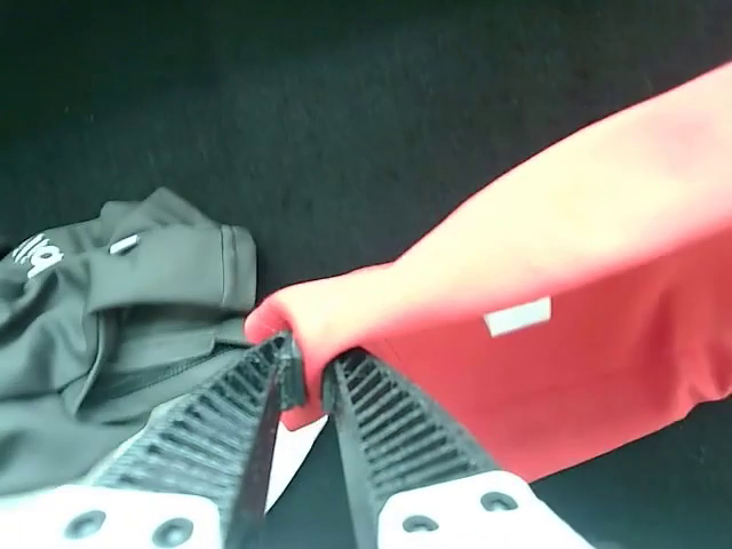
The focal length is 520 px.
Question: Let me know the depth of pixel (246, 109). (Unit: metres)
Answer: 0.323 metres

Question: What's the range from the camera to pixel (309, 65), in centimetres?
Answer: 31.6 centimetres

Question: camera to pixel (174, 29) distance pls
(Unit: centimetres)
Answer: 33.6 centimetres

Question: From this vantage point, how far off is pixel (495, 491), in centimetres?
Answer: 7.9 centimetres

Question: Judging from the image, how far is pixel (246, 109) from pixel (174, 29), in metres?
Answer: 0.074 metres

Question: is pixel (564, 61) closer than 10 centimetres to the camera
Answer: nope

